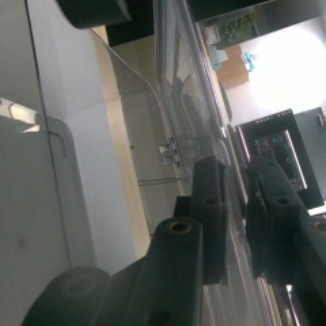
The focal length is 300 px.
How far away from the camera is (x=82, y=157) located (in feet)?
1.057

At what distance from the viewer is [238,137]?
1780 millimetres

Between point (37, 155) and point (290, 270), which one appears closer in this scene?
point (290, 270)

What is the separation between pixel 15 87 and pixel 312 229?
0.798 feet

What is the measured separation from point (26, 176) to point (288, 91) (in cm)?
402.0

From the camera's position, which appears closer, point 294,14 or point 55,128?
point 55,128

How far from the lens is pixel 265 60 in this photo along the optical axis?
3.814 m

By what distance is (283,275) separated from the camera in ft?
0.248

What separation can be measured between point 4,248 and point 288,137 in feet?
5.567

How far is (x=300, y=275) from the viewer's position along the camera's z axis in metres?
0.069

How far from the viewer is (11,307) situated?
20.5 cm

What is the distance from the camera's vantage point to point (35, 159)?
0.264 metres

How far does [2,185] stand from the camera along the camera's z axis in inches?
8.92

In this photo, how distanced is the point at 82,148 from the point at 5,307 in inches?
6.39

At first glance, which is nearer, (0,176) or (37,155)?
(0,176)

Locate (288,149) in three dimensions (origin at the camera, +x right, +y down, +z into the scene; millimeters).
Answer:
(744, -76, 1658)

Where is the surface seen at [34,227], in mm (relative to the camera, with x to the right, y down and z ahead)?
(-96, 49, 242)

